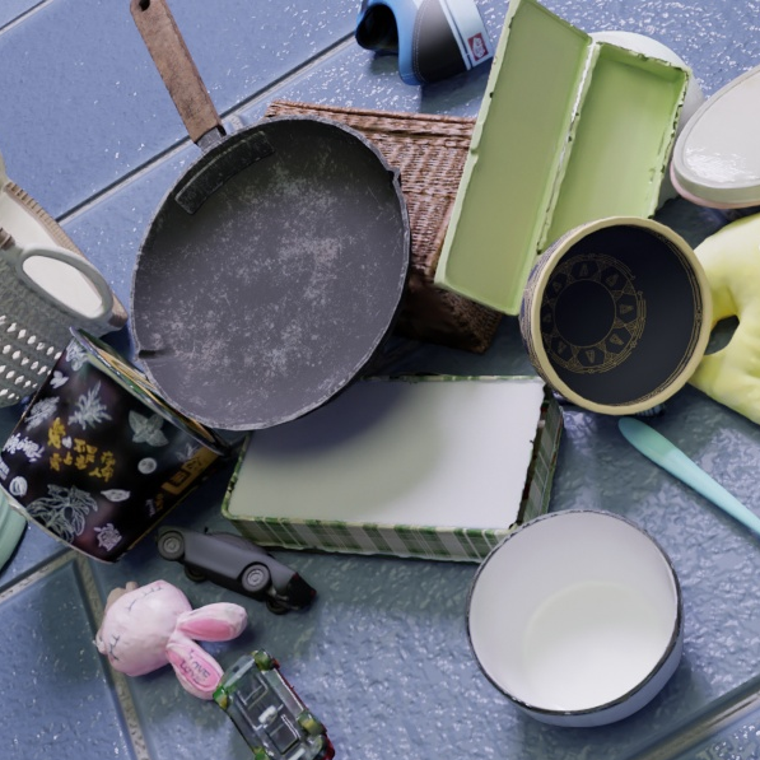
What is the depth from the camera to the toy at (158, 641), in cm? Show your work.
Edges: (109, 593), (239, 636)
Physical size across the view ≈ 8.6 cm
Size in the image = √((239 - 109)² + (636 - 593)²) = 137 px
Focal length ≈ 1170 px
Depth = focal length × physical size / size in the image = 1170 × 8.6 / 137 = 73.4 cm
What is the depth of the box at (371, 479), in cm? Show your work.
Edges: (234, 466), (554, 475)
Physical size across the view ≈ 20.2 cm
Size in the image = √((554 - 234)² + (475 - 466)²) = 320 px
Depth = focal length × physical size / size in the image = 1170 × 20.2 / 320 = 73.9 cm
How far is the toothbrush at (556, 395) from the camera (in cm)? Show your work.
Edges: (380, 374), (656, 417)
Physical size across the view ≈ 17.9 cm
Size in the image = √((656 - 380)² + (417 - 374)²) = 279 px
Depth = focal length × physical size / size in the image = 1170 × 17.9 / 279 = 75.1 cm
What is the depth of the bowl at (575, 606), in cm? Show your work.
Edges: (575, 510), (575, 727)
Physical size across the view ≈ 11.7 cm
Size in the image = 727 - 510 = 217 px
Depth = focal length × physical size / size in the image = 1170 × 11.7 / 217 = 63.1 cm
